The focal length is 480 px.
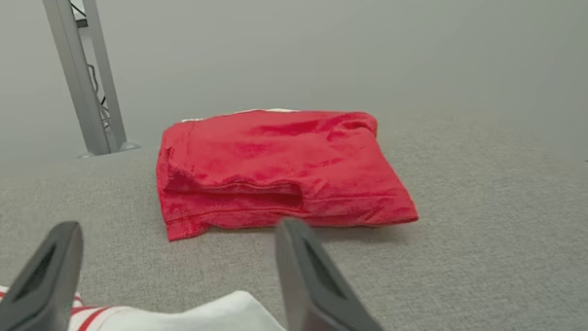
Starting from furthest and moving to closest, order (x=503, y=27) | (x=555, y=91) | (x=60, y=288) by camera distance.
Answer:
(x=555, y=91) > (x=503, y=27) > (x=60, y=288)

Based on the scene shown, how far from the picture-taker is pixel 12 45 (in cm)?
61.3

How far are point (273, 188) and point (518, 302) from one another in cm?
13.8

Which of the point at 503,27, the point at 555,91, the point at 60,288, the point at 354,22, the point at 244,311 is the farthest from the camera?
the point at 555,91

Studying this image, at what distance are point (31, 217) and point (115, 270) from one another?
0.356 feet

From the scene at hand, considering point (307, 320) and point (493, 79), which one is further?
point (493, 79)

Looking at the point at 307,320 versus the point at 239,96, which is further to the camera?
the point at 239,96

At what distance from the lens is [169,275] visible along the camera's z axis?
0.890 ft

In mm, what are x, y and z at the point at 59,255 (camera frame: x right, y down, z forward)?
(-44, 17, 83)

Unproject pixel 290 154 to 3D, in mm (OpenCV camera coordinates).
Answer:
(-3, -7, 315)

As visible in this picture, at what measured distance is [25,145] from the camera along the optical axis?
2.230 ft

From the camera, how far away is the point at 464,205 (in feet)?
1.15

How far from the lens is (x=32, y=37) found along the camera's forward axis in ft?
2.03

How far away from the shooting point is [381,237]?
1.022ft

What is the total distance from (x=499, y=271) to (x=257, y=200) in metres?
0.14

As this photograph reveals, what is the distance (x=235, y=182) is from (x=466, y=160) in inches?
7.88

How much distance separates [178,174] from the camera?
294mm

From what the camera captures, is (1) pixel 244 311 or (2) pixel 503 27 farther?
(2) pixel 503 27

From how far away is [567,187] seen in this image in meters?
0.38

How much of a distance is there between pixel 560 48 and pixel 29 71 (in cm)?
82.1

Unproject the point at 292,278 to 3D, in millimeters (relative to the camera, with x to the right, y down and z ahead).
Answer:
(-1, 22, 93)

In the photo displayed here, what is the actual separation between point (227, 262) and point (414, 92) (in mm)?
624

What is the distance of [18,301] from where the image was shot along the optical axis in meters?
0.07
